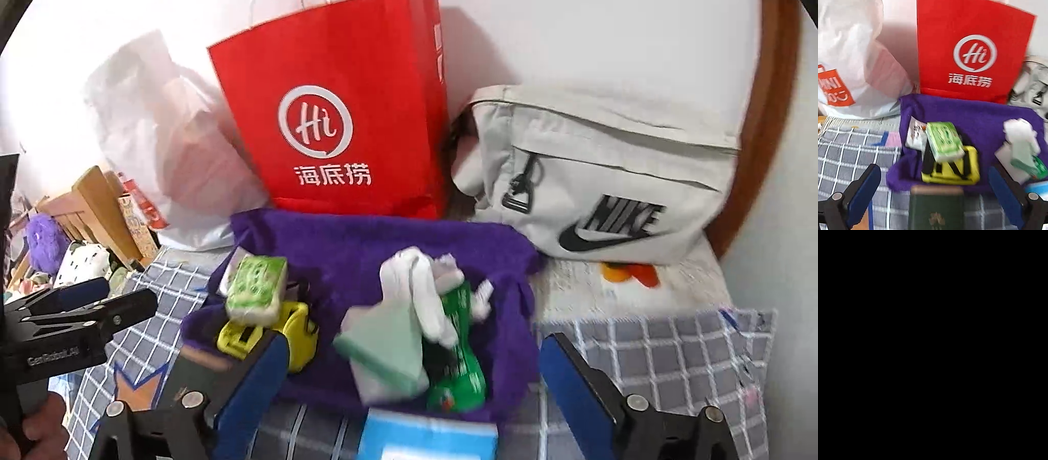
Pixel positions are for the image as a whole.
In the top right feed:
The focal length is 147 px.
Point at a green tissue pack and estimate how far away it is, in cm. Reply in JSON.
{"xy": [944, 141], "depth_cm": 25.2}
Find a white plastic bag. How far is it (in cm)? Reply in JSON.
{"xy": [842, 55], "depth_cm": 17.5}
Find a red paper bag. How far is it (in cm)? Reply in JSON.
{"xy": [973, 51], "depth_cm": 25.1}
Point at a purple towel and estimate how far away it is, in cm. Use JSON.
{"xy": [973, 113], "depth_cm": 35.3}
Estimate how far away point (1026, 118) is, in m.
0.335
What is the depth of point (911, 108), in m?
0.318
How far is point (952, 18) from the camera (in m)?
0.203
